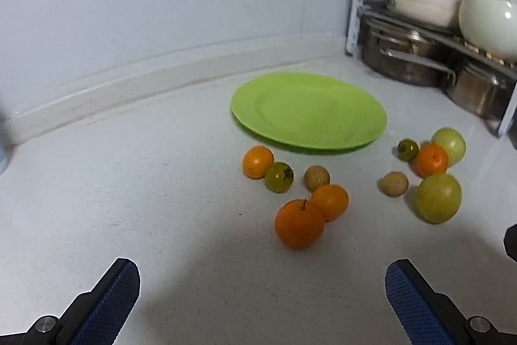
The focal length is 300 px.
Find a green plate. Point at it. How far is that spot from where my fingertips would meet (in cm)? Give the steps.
Where the fingertips would meet: pixel (262, 253), depth ≈ 13.1 cm
Green plate: pixel (302, 110), depth ≈ 42.0 cm
Ahead = object depth - fingertip depth = 42.0 - 13.1 = 28.9 cm
Right of the fingertips ≈ 5.7 cm
Down from the fingertips ≈ -12.9 cm
Total distance = √(ahead² + right² + down²) = √(28.9² + 5.7² + (-12.9)²) = 32.2 cm
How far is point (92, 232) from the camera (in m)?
0.250
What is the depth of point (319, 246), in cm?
25.0
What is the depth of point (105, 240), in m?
0.245
